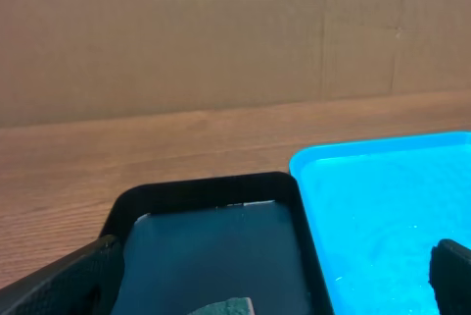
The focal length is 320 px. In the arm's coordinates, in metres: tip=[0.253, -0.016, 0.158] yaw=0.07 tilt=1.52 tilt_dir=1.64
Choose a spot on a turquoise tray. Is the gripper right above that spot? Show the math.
Turquoise tray: at (424, 209)
Spot straight below the gripper: below the image
Error right in the image ≈ 0.157 m
Error up in the image ≈ 0.199 m
Image right, in the arm's axes = (cos(yaw), sin(yaw)) = (cos(0.07), sin(0.07)) = (0.998, 0.070)
Image up, in the arm's axes = (-sin(yaw), cos(yaw)) = (-0.070, 0.998)
Move = error right · image right + error up · image up = 0.157 · (0.998, 0.070) + 0.199 · (-0.070, 0.998) = (0.143, 0.210) m
New position = tip + move = (0.253, -0.016) + (0.143, 0.210) = (0.396, 0.194) m
Length of the move = √(0.143² + 0.210²) = 0.254 m
Lined up (within 0.02 m)? 0.254 ≥ 0.02, so no
